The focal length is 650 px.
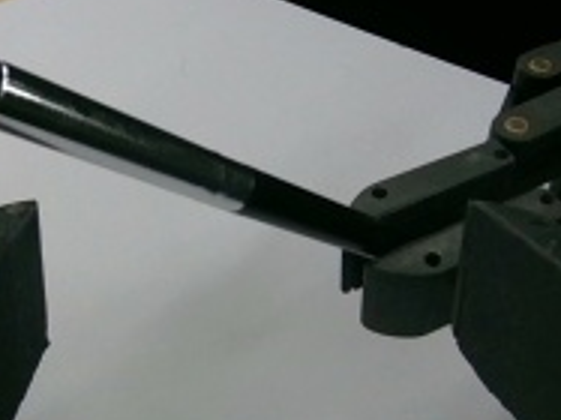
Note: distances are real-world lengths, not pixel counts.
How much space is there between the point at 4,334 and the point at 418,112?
1.267 feet

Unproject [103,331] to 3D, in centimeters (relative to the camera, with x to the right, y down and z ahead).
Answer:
(-7.1, 4.8, 25.3)

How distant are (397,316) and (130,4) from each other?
43.3 cm

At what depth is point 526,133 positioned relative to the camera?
0.146 metres

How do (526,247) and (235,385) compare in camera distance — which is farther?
(235,385)

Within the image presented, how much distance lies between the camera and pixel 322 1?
41.72 inches

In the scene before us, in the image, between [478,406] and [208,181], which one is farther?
[478,406]

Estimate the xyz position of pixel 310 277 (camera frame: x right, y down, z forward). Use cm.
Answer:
(1.3, 3.1, 30.1)

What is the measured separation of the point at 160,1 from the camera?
0.509 meters

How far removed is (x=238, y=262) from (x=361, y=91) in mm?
195

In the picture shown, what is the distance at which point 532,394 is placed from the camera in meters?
0.086

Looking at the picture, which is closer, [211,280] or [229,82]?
[211,280]

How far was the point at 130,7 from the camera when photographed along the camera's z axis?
19.32 inches

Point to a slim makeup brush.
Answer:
(136, 145)

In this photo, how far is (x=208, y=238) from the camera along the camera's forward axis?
308 millimetres

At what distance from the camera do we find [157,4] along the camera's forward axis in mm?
505

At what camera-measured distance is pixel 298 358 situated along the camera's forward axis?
264mm

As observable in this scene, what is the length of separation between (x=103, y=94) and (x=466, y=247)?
32.8cm
